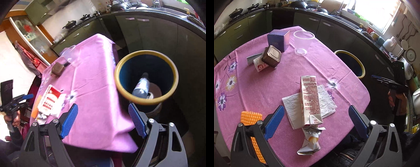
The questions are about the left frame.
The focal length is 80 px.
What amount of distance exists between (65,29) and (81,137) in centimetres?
239.2

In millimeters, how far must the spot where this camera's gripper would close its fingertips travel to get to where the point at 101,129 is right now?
63

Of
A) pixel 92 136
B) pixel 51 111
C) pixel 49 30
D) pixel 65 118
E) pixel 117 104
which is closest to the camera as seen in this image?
pixel 65 118

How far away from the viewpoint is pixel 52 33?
1.562 metres

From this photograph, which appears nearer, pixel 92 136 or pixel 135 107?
pixel 135 107

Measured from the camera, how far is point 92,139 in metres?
0.144

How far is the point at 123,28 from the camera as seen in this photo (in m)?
0.764

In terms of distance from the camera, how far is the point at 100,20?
125.4 cm

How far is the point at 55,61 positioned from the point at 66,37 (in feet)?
4.276

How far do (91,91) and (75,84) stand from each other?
0.276ft

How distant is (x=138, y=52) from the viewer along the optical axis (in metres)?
0.286

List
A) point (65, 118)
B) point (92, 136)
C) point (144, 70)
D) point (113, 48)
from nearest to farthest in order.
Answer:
point (65, 118) < point (92, 136) < point (144, 70) < point (113, 48)

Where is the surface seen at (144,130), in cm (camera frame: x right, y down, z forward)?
(4.2, 4.6, 6.2)

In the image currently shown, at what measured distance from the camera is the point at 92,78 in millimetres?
249

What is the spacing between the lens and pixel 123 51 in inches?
51.84

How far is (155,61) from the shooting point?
0.858 ft

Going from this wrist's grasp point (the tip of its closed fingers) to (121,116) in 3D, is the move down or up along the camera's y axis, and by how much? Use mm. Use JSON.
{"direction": "down", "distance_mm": 39}

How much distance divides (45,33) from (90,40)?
2.031m

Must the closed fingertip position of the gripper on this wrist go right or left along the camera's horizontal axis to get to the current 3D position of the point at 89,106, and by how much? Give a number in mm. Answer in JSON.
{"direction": "left", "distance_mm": 33}

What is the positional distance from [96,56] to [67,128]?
29.8 cm

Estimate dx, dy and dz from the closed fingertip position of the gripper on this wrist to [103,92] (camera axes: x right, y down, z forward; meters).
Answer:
(0.001, -0.017, 0.073)

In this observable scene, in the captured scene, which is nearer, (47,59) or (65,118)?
(65,118)

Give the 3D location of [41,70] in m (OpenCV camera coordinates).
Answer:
(-1.161, -0.265, 1.170)

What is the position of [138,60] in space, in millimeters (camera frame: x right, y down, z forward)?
(159, -106, 305)

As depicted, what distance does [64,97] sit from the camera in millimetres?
264

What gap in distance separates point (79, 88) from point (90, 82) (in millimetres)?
40

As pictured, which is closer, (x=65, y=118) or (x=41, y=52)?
(x=65, y=118)
